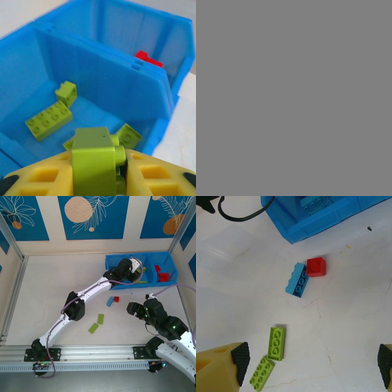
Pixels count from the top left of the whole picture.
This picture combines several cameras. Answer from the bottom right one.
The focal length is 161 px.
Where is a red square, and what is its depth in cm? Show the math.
Location: (316, 266)
Edges: (306, 266), (326, 266)
Size in pixels = 326 - 306 = 20 px
Physical size ≈ 3.8 cm
Depth = focal length × physical size / size in pixels = 161 × 3.8 / 20 = 30.6 cm
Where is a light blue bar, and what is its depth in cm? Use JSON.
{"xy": [297, 280], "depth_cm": 30.6}
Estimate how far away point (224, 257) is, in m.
0.508
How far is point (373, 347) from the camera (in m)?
0.246
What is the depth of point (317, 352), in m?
0.287
